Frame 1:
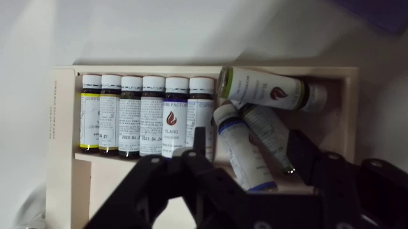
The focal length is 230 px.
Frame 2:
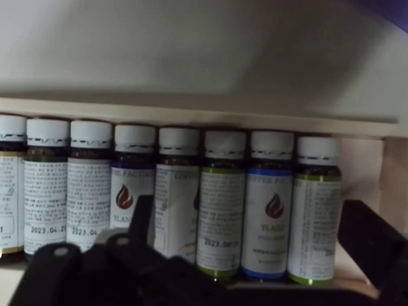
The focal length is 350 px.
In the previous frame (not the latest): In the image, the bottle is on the left.
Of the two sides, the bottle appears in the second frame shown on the right.
